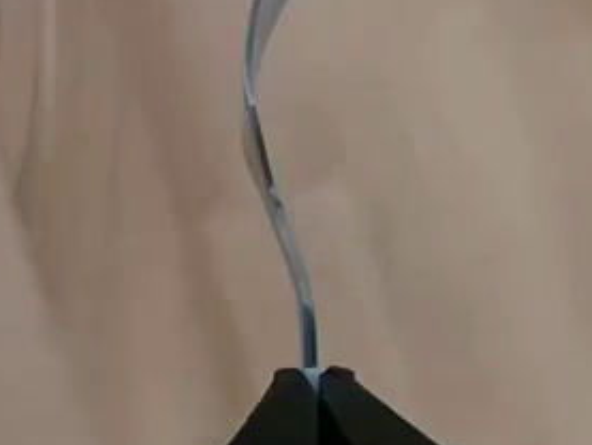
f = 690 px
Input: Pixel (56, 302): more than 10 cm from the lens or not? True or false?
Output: True
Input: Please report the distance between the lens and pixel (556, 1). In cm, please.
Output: 19.6
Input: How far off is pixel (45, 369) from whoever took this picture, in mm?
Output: 194
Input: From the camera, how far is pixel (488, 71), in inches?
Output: 7.7
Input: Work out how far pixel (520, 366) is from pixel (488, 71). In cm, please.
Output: 8.1
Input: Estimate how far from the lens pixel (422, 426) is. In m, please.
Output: 0.191
